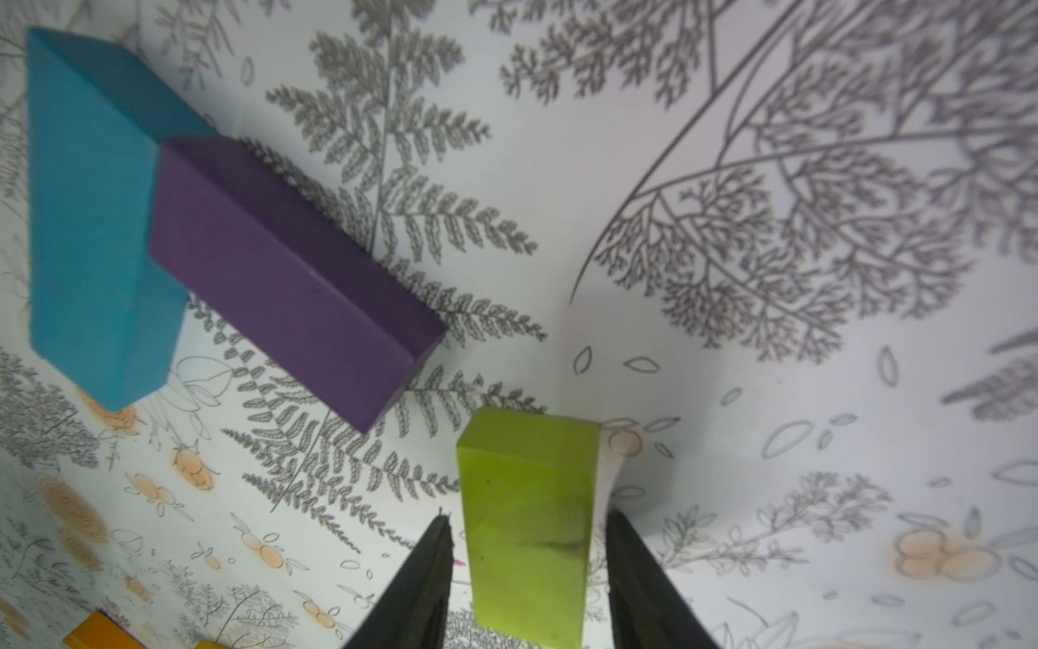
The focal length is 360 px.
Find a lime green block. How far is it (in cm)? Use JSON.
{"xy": [527, 458], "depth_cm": 7.8}
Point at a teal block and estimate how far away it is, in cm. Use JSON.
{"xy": [106, 111], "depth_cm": 6.7}
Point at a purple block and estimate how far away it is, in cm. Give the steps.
Location: (239, 237)
Endpoints: (234, 325), (324, 218)
Size in the image = sqrt((324 - 234)^2 + (325 - 218)^2) = 140 px
Real size: about 3.0 cm
Distance = focal length * real size / size in the image = 360 * 3.0 / 140 = 7.7 cm
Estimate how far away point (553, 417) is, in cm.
8.6
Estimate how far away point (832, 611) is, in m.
0.089
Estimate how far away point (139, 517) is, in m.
0.166
